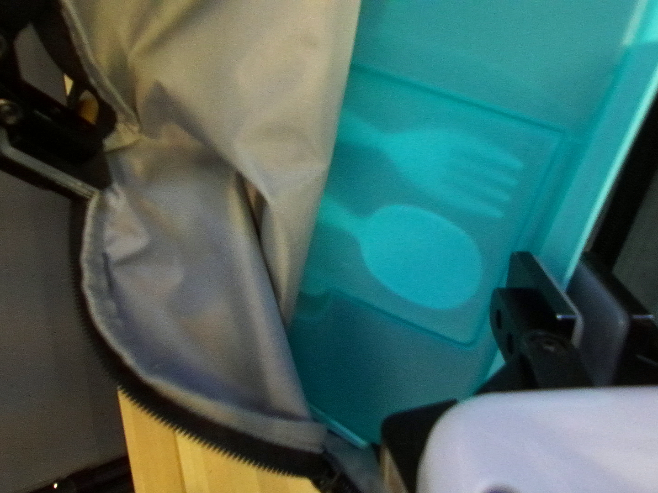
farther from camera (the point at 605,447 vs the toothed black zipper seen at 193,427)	the toothed black zipper seen at 193,427
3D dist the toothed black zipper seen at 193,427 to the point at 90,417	457 millimeters
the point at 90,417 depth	548 millimeters
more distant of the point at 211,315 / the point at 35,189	the point at 35,189
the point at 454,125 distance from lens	175 millimeters
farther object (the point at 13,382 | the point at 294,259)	the point at 13,382
